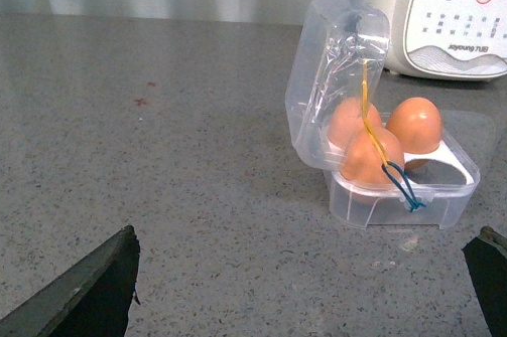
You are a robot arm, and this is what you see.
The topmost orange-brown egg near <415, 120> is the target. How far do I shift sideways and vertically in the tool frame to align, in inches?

right 3.9 inches / down 2.0 inches

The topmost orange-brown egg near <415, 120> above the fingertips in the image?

yes

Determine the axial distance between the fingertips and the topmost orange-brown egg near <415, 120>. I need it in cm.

around 18.5 centimetres

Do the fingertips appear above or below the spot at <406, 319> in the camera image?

above

